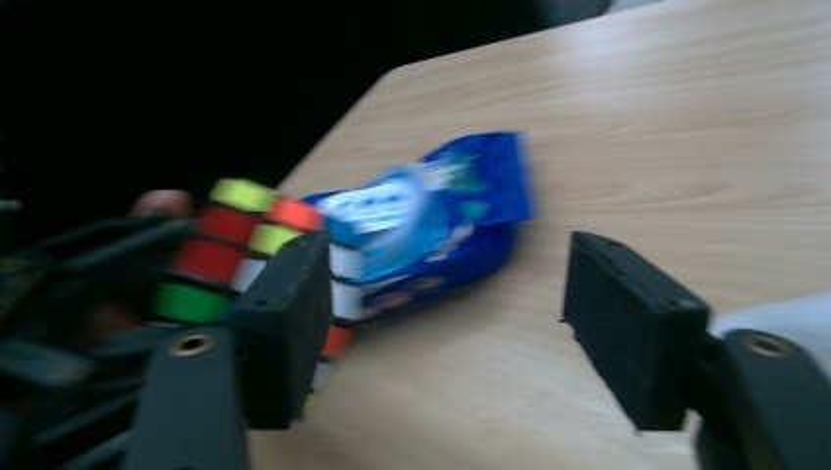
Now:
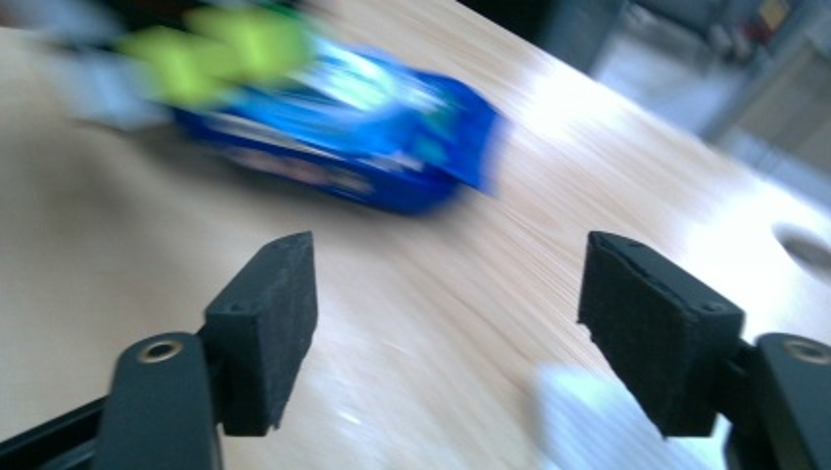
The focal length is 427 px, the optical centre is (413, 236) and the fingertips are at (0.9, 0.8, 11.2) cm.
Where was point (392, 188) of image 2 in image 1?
[458, 268]
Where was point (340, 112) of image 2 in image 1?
[390, 236]
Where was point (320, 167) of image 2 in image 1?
[399, 291]
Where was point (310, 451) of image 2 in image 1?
out of view
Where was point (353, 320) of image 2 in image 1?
[492, 392]
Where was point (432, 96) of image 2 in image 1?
[447, 167]
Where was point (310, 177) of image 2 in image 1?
[401, 299]
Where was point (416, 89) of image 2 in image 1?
[433, 170]
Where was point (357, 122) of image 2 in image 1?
[406, 234]
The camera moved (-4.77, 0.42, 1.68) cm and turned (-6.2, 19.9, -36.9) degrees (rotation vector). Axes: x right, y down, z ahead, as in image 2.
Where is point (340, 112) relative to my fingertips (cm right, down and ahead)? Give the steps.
Same point in image 1: (390, 236)
Lens distortion: small
With the camera's turn undone = (390, 236) rotated by (6.2, -19.9, 36.9) degrees = (263, 126)
Parallax in x = 263 - 340 = -77 px
Pixels from centre = 263 - 413 = -150 px
Depth = (focal length * move right - pixels from centre * move ahead) / parallax = (427 * (-4.77) - (-150) * 1.68) / (-77) = (-2036.79 - (-252)) / (-77) = -1784.79 / (-77) = 23.2 cm
Right of the camera = (x - centre x) * depth / focal length = (340 - 413) * 23.2 / 427 = -4.0 cm
Down from the camera = (y - centre y) * depth / focal length = (112 - 236) * 23.2 / 427 = -6.7 cm
From the fingertips = (right, down, depth) - fingertips = (-4.0, -6.7, 23.2) - (0.9, 0.8, 11.2) = (-4.9, -7.5, 12.0) cm
Would the fingertips close on that exact spot? no
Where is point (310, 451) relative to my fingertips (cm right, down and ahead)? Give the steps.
Same point in image 1: out of view, so can't triangulate
Depth by eye ~ 15.4 cm
Right of the camera = (x - centre x) * depth / focal length = (310 - 413) * 15.4 / 427 = -3.7 cm
Down from the camera = (y - centre y) * depth / focal length = (451 - 236) * 15.4 / 427 = 7.8 cm
From the fingertips = (right, down, depth) - fingertips = (-3.7, 7.8, 15.4) - (0.9, 0.8, 11.2) = (-4.6, 7.0, 4.2) cm
Would the fingertips close on that exact spot? no
